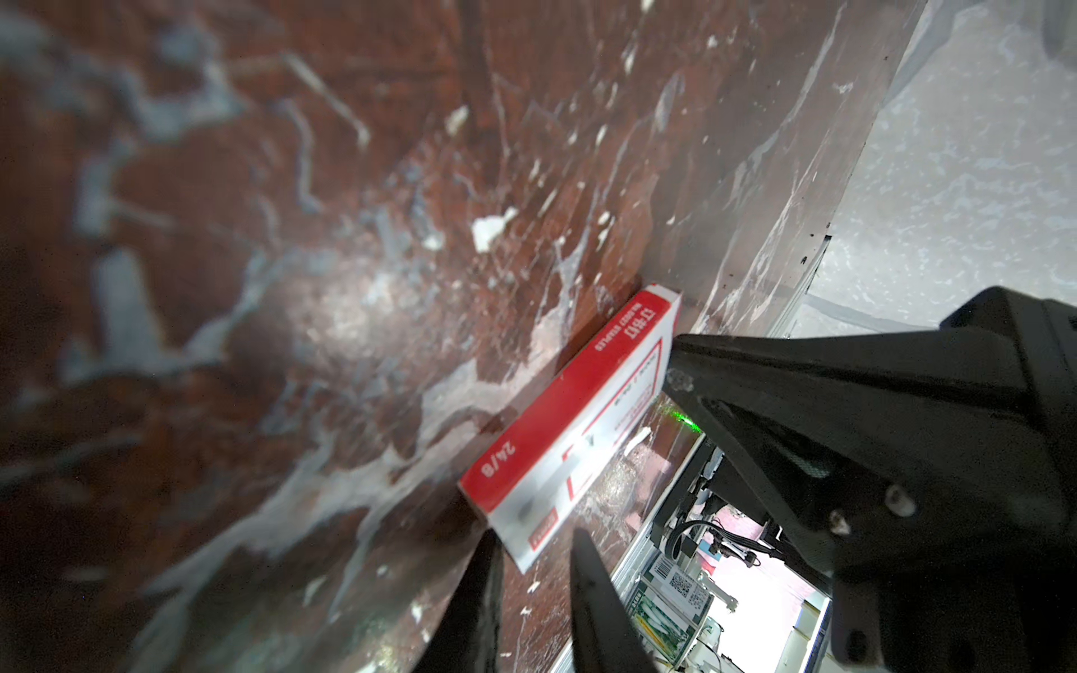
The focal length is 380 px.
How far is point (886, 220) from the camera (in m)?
0.43
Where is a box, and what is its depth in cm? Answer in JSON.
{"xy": [525, 484], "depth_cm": 8.0}
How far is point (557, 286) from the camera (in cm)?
7.8
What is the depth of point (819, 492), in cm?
11.8
